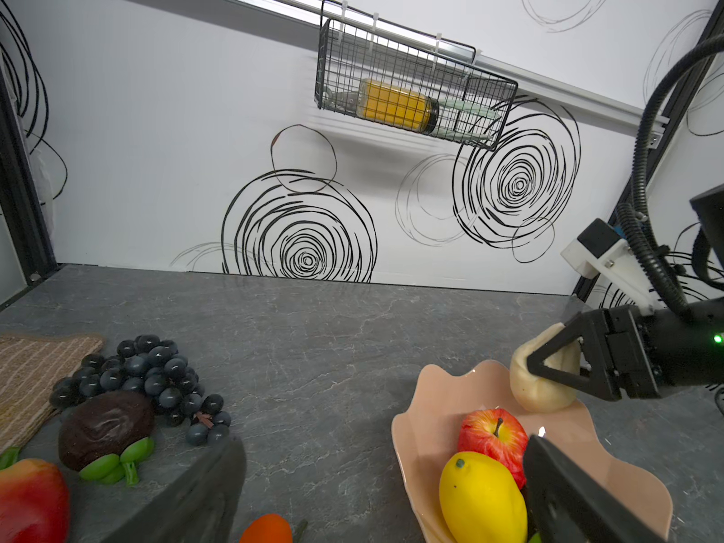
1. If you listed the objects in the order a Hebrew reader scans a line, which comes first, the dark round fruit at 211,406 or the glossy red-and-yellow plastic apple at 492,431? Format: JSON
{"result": "the glossy red-and-yellow plastic apple"}
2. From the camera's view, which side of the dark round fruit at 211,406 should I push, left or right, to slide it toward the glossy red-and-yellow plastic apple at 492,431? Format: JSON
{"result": "left"}
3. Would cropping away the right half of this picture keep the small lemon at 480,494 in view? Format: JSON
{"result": "no"}
